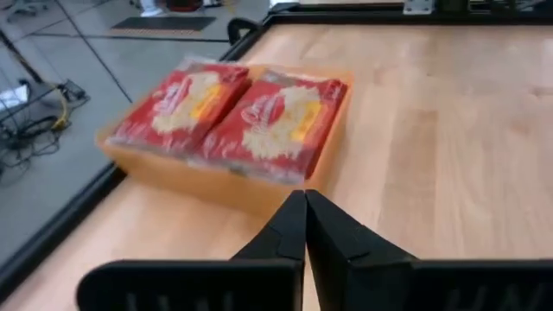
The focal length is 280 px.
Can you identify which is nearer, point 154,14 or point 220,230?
point 220,230

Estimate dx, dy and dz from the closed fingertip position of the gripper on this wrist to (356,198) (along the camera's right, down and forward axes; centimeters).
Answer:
(6.7, 2.1, 17.0)

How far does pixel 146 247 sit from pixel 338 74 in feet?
0.903

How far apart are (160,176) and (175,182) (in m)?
0.020

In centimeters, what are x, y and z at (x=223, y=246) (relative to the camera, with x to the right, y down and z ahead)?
(-5.2, 8.3, 26.4)

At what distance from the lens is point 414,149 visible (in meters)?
0.317

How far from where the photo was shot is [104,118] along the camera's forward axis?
212.9cm

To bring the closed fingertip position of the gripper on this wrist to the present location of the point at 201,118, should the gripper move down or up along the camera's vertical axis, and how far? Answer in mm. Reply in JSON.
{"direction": "up", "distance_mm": 62}

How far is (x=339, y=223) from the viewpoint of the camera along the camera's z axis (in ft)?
0.250

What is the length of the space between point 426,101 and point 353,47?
0.199 metres

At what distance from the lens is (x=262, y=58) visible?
0.532m

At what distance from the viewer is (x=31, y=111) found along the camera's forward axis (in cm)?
227.9

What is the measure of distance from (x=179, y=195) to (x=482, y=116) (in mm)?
373

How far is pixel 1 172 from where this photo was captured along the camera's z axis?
6.030ft

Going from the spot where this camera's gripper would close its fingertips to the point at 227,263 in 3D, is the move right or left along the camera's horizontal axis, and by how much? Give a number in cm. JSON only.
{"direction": "left", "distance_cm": 1.7}

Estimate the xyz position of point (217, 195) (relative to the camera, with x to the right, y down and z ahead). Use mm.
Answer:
(-62, 37, 280)

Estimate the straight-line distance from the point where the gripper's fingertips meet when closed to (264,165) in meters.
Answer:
0.133

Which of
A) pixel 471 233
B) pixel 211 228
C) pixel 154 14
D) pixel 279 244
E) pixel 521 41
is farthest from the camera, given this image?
pixel 154 14

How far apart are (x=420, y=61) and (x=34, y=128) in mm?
2683

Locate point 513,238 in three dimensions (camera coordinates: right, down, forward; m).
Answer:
(0.194, 0.066, 0.228)

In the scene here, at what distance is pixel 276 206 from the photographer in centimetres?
25.2

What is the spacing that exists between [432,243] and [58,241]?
36.2 cm

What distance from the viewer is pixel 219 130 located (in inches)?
10.76

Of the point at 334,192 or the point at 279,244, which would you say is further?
the point at 334,192

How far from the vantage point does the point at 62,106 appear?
2.316m

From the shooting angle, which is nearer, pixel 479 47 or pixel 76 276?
pixel 76 276

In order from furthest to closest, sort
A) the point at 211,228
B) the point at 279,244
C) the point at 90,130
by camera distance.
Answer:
the point at 90,130 > the point at 211,228 > the point at 279,244
